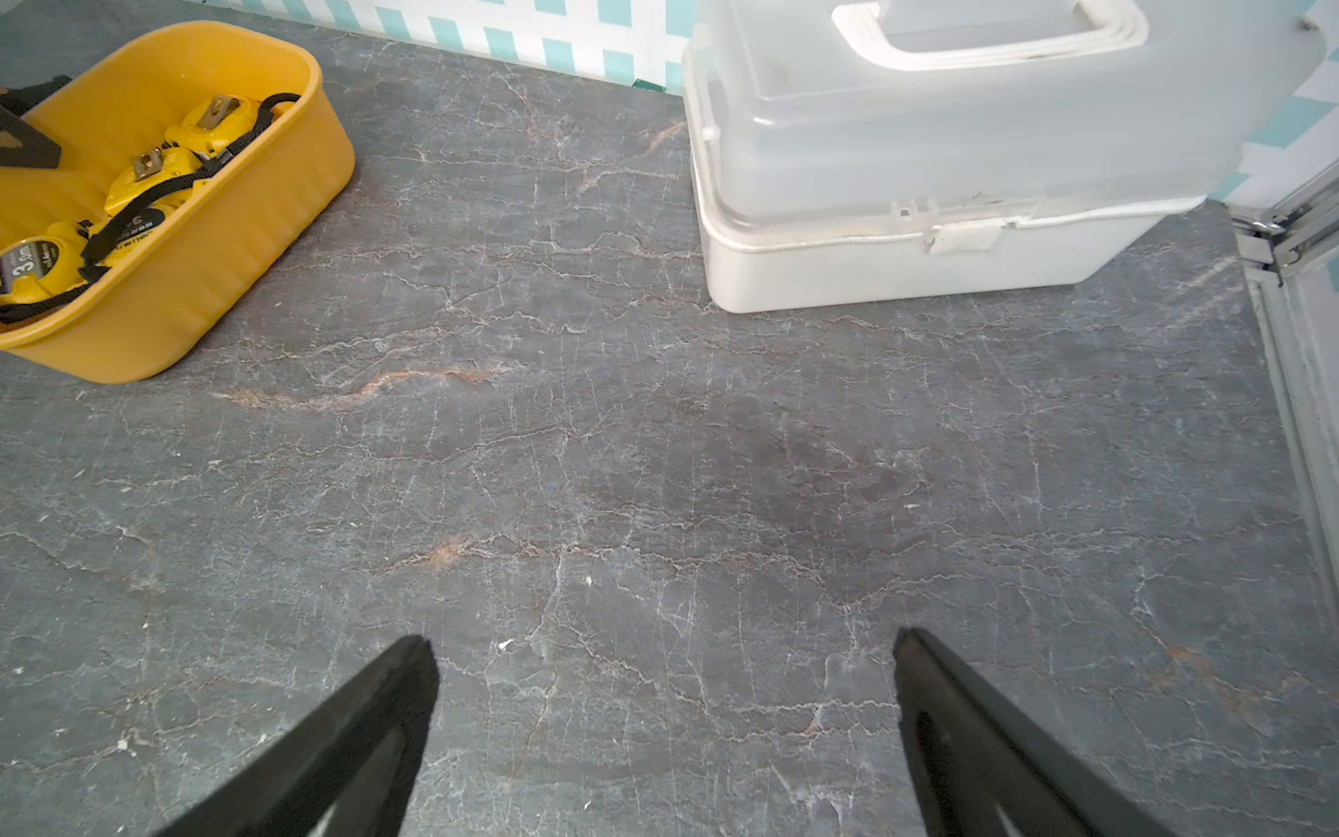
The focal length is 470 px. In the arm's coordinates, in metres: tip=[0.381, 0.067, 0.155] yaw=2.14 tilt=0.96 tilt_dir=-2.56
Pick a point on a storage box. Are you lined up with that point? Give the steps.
Storage box: at (137, 321)
Spot straight below the gripper: (665, 675)
Gap right in the image ≈ -0.304 m
Gap up in the image ≈ 0.163 m
Image right, in the arm's axes = (cos(yaw), sin(yaw)) = (cos(2.14), sin(2.14)) = (-0.539, 0.842)
Image up, in the arm's axes = (-sin(yaw), cos(yaw)) = (-0.842, -0.539)
Move = gap right × image right + gap up × image up = -0.304 × (-0.539, 0.842) + 0.163 × (-0.842, -0.539) = (0.027, -0.344) m
New position = tip + move = (0.381, 0.067) + (0.027, -0.344) = (0.408, -0.277) m
Length of the move = √(0.027² + (-0.344)²) = 0.345 m
Lined up (within 0.02 m)? 0.345 ≥ 0.02, so no
